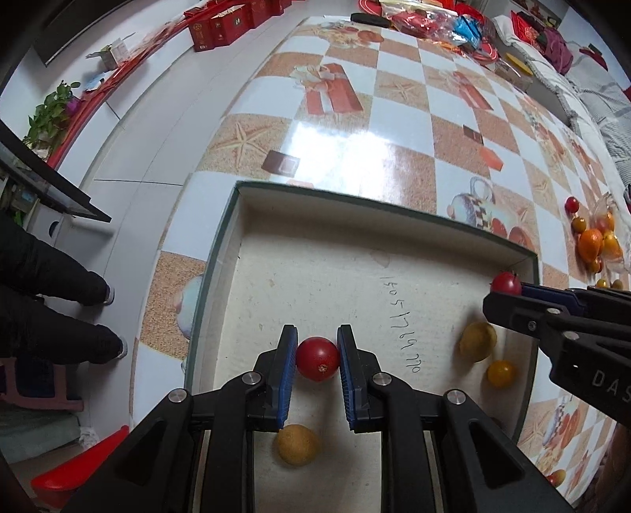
does the shallow box @ [355, 257] sit closer to the lens than the dull yellow fruit @ [297, 443] does Answer: No.
From where the camera stands, is the spot at pixel [255, 135] or the small yellow tomato @ [500, 373] closer? Tell me briefly. Answer: Going with the small yellow tomato @ [500, 373].
Camera distance of the spot at pixel [269, 431]? Answer in a sentence. Answer: I'd estimate 6.5 centimetres.
Pick the nearer of the red cherry tomato @ [318, 358] and the spot at pixel [211, 105]. Answer in a sentence. Answer: It looks like the red cherry tomato @ [318, 358] is nearer.
